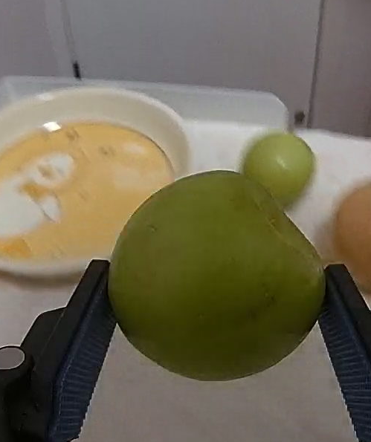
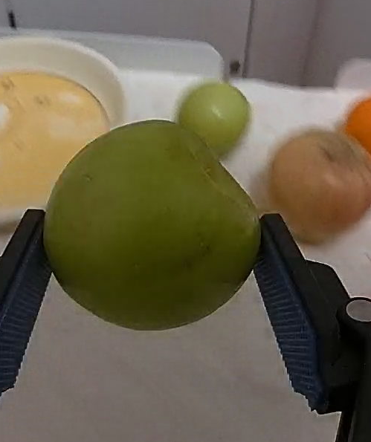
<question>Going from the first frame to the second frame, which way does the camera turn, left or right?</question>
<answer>right</answer>
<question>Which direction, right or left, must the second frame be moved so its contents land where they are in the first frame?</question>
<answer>right</answer>
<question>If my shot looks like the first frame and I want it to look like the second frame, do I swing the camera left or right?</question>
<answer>right</answer>
